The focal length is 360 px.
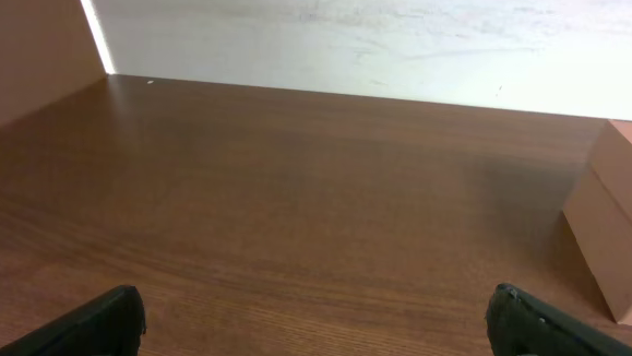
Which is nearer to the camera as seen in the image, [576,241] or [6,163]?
[576,241]

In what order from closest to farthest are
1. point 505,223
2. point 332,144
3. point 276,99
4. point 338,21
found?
point 505,223 < point 332,144 < point 338,21 < point 276,99

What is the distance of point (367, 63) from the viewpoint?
57.7 cm

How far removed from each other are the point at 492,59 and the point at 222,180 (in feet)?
1.423

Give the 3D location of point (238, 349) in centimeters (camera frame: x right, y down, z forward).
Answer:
(-5.2, 11.6, 24.0)

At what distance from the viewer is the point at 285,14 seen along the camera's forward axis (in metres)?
0.563

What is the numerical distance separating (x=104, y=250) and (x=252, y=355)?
0.571ft

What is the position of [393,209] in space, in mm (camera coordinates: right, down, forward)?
(78, 31, 358)

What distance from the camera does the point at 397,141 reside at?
0.469 meters

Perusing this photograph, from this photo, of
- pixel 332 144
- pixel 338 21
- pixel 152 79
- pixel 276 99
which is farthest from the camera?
pixel 152 79

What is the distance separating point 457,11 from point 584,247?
0.360 meters

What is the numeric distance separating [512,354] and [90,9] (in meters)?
0.789

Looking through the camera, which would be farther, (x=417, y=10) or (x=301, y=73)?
(x=301, y=73)

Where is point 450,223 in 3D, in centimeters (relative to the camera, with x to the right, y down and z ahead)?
(13.0, 4.4, 34.0)

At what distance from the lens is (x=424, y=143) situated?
466mm

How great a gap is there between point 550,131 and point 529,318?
51.5 cm

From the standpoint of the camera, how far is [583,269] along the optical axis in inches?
11.55

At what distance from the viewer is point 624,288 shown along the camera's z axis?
0.826 feet

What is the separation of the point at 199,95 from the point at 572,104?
0.599 metres

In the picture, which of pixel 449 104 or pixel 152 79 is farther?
pixel 152 79

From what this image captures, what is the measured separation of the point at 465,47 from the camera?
528 mm

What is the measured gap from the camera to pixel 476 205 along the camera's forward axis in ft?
1.182

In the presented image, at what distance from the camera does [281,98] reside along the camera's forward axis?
23.23 inches
